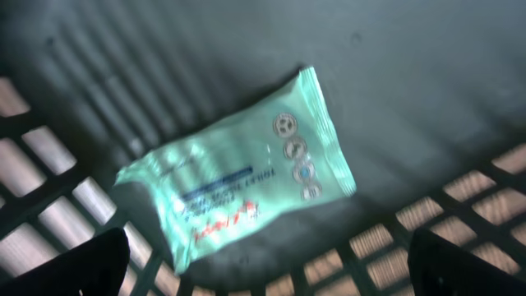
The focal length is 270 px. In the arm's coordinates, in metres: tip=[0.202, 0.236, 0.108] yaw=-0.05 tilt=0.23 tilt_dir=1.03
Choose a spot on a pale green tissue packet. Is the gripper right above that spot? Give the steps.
Pale green tissue packet: at (260, 168)
Where the gripper would land: (250, 176)
Gap right in the image ≈ 0.006 m
Gap up in the image ≈ 0.005 m
Image right, in the arm's axes = (cos(yaw), sin(yaw)) = (cos(-0.05), sin(-0.05)) = (0.999, -0.050)
Image up, in the arm's axes = (-sin(yaw), cos(yaw)) = (0.050, 0.999)
Move = gap right × image right + gap up × image up = 0.006 × (0.999, -0.050) + 0.005 × (0.050, 0.999) = (0.006, 0.005) m
New position = tip + move = (0.202, 0.236) + (0.006, 0.005) = (0.208, 0.241) m
Distance to move = √(0.006² + 0.005²) = 0.008 m
Lined up (within 0.02 m)? 0.008 < 0.02, so yes
